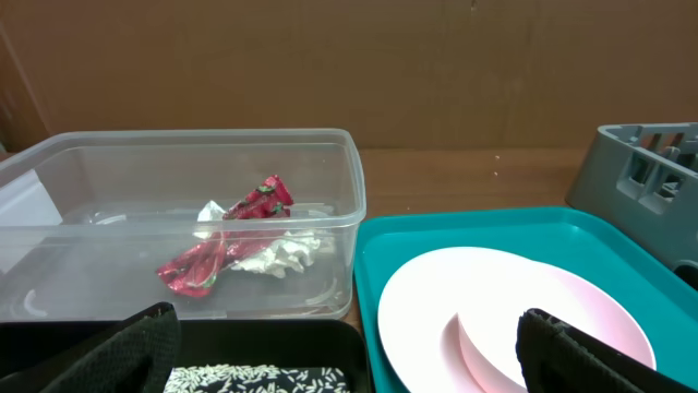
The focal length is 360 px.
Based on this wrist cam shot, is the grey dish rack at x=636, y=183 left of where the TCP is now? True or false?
False.
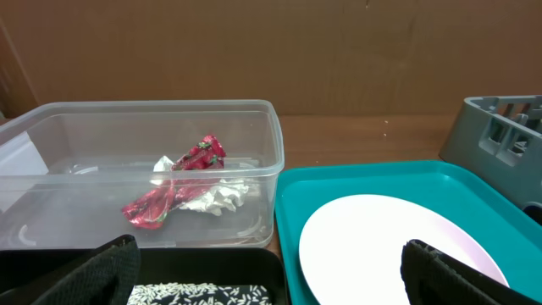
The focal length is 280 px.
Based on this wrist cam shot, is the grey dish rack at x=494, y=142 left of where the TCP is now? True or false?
False.
